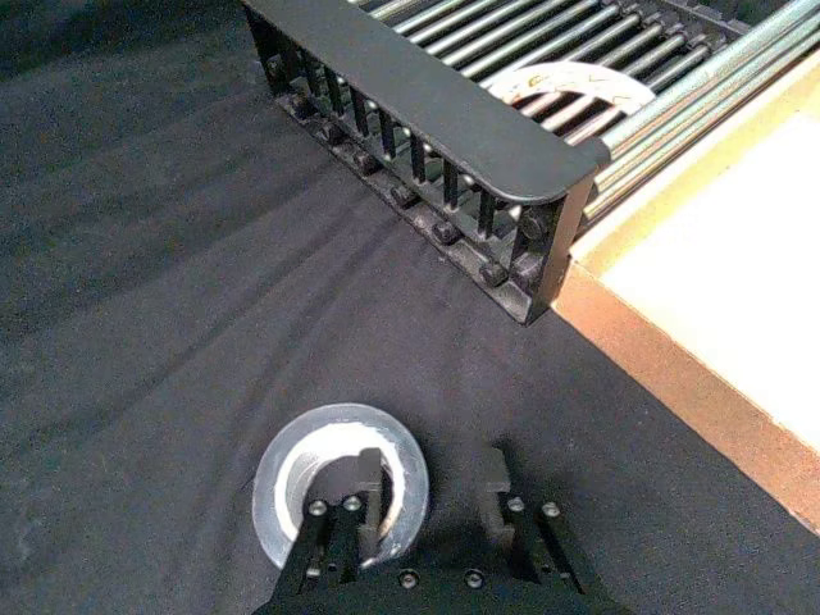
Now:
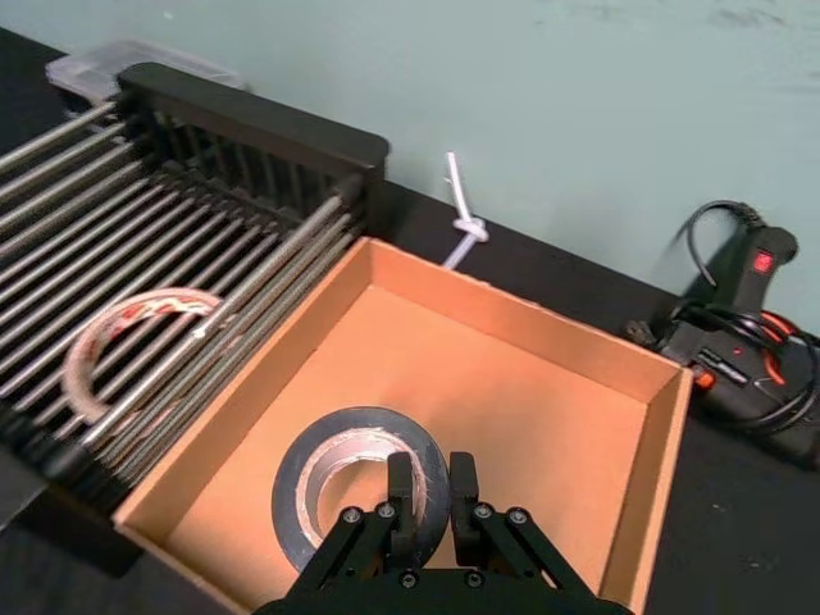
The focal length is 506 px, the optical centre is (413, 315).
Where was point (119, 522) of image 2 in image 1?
[579, 255]
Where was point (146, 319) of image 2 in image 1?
[545, 93]
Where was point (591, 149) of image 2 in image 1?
out of view
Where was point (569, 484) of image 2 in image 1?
out of view
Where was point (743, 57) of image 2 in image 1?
out of view
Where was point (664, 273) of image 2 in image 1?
out of view
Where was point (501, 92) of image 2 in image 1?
out of view
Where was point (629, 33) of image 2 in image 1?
out of view
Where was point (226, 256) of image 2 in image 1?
[625, 49]
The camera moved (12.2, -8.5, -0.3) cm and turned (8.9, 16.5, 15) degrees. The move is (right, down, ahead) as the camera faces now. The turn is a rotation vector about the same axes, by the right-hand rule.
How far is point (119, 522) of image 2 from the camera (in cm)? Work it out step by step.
Match in image 1: (579, 255)
Lens distortion: small
Corrected for the turn = (579, 255) rotated by (-8.9, -16.5, -15) degrees = (418, 314)
Shift in x = 418 - 119 = 299 px
Pixels from centre = 418 - 413 = 5 px
Depth = (focal length * move right - pixels from centre * move ahead) / shift = (506 * 12.2 - 5 * (-0.3)) / 299 = (6173.2 - (-1.5)) / 299 = 6174.7 / 299 = 20.7 cm
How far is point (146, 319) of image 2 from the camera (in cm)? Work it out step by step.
Match in image 1: (545, 93)
Lens distortion: small
Corrected for the turn = (545, 93) rotated by (-8.9, -16.5, -15) degrees = (347, 178)
Shift in x = 347 - 146 = 201 px
Pixels from centre = 347 - 413 = -66 px
Depth = (focal length * move right - pixels from centre * move ahead) / shift = (506 * 12.2 - (-66) * (-0.3)) / 201 = (6173.2 - 19.8) / 201 = 6153.4 / 201 = 30.6 cm
